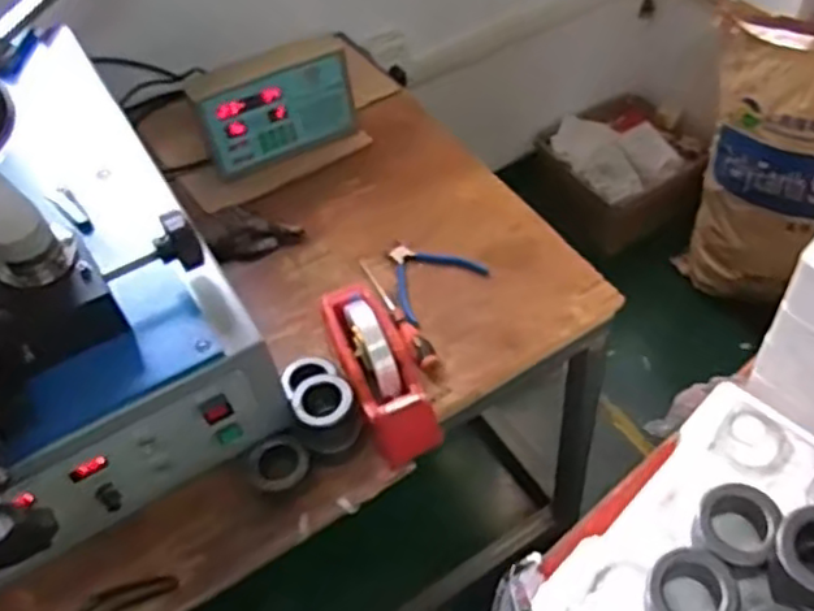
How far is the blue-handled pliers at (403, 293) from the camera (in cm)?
111.5
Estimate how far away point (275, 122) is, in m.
1.198
